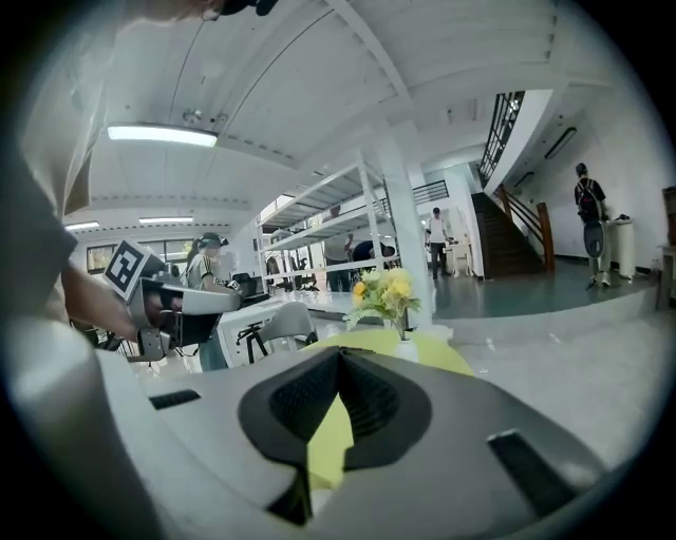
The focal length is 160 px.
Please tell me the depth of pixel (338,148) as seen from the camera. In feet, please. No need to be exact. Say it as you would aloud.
Six feet.

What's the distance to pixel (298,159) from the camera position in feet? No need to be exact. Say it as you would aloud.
Eight feet.

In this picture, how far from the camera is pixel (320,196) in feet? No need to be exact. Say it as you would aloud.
Six feet.

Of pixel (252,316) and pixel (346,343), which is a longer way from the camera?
Pixel (252,316).

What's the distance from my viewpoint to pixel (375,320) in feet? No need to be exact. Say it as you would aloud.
Seven feet.

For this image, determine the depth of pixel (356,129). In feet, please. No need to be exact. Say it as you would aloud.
Six feet.

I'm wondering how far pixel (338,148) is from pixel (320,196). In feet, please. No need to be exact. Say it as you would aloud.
Three feet.

